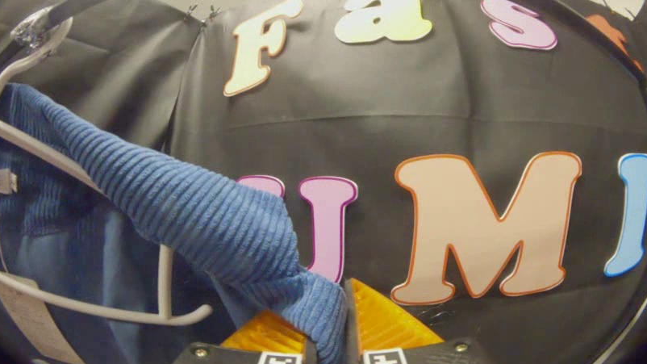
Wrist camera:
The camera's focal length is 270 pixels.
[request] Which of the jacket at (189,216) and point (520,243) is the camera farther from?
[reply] point (520,243)
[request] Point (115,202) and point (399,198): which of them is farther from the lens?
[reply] point (399,198)
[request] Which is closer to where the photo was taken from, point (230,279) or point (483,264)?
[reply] point (230,279)
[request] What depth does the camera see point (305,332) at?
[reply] 9.2 centimetres
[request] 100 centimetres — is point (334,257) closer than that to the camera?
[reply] yes
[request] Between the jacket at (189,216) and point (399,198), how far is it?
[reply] 37.9 centimetres
